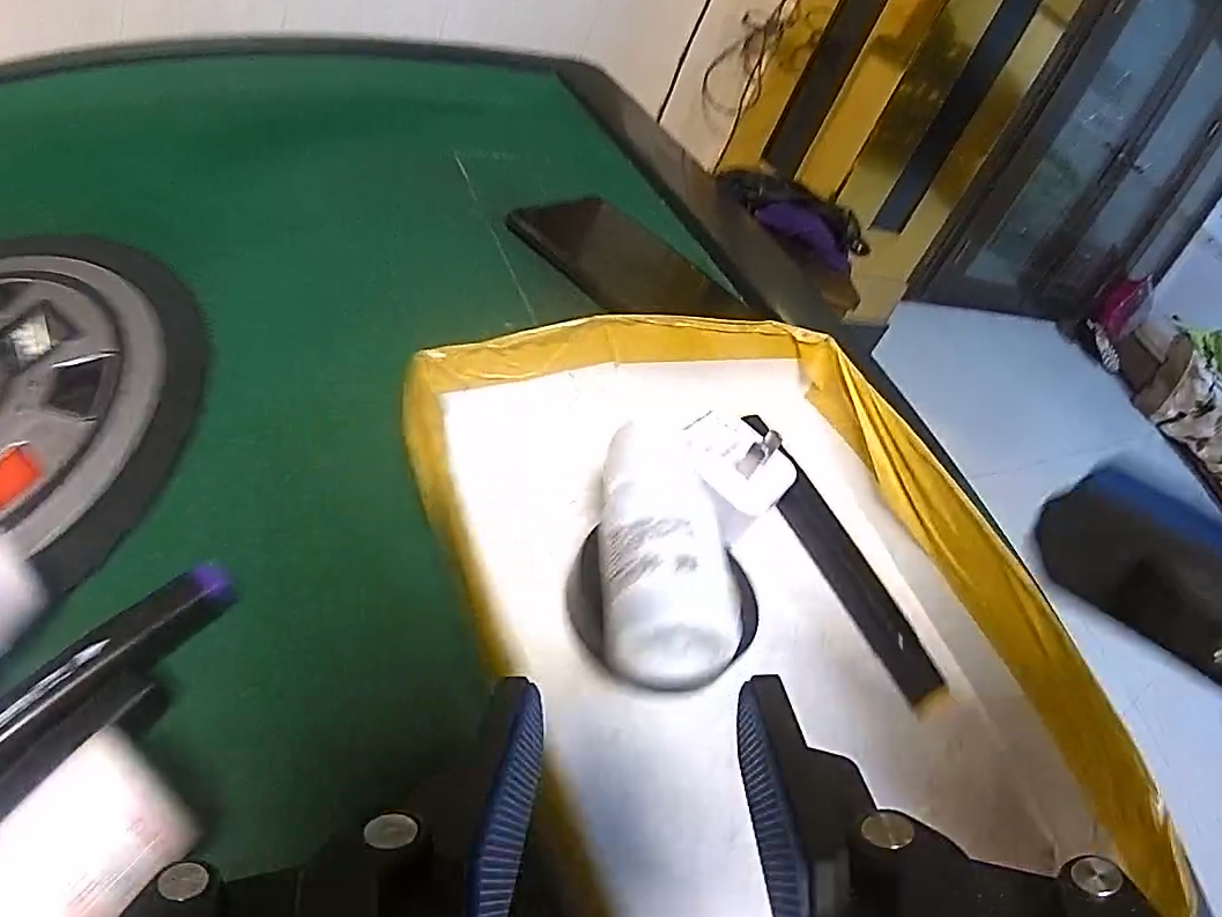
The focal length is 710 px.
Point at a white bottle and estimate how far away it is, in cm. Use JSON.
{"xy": [668, 593], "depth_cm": 18.7}
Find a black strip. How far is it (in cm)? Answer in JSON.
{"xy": [809, 516], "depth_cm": 28.3}
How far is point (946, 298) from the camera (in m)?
2.602
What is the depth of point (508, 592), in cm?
22.0
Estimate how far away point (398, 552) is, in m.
0.223
